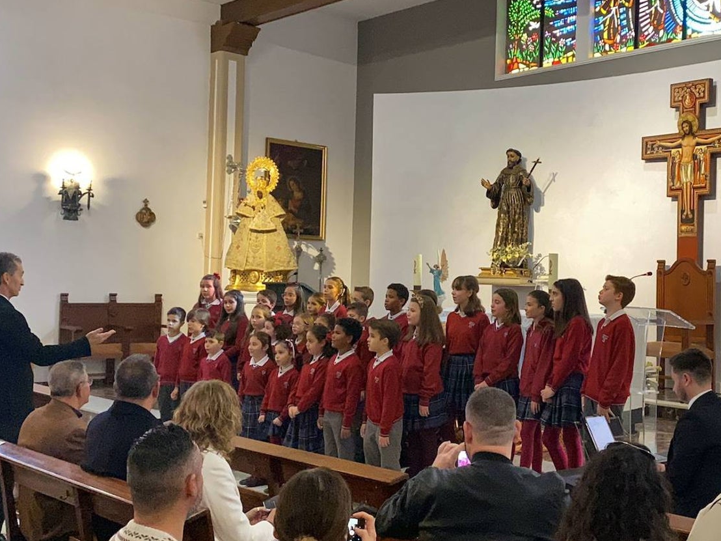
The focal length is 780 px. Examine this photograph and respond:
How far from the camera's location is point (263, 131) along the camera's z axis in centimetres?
1206

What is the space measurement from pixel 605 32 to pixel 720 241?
3318mm

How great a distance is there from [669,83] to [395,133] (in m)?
3.81

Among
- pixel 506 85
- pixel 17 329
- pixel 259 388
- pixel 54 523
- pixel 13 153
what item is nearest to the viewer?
pixel 54 523

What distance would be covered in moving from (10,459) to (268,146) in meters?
9.46

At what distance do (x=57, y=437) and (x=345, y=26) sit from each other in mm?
11114

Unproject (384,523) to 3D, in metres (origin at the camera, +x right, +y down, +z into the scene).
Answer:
(0.07, 0.75, 2.33)

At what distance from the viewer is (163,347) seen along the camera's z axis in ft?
20.6

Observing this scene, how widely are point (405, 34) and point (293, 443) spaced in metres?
9.04

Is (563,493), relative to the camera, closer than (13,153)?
Yes

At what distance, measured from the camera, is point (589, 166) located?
9.88 metres

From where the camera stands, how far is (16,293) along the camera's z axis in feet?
13.4

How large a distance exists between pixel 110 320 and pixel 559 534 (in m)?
9.20

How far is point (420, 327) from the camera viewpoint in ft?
16.9

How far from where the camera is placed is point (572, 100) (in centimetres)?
1003

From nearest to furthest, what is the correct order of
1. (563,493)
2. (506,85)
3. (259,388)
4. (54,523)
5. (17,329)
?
1. (563,493)
2. (54,523)
3. (17,329)
4. (259,388)
5. (506,85)

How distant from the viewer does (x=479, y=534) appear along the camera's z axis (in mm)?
2176

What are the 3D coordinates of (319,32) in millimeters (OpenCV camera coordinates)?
(-669, -3907, 12875)

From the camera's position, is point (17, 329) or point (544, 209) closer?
point (17, 329)

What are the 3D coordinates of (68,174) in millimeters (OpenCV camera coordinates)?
(-3716, -1215, 9937)

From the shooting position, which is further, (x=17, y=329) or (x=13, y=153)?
(x=13, y=153)

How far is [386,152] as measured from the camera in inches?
448

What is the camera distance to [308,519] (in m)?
1.76
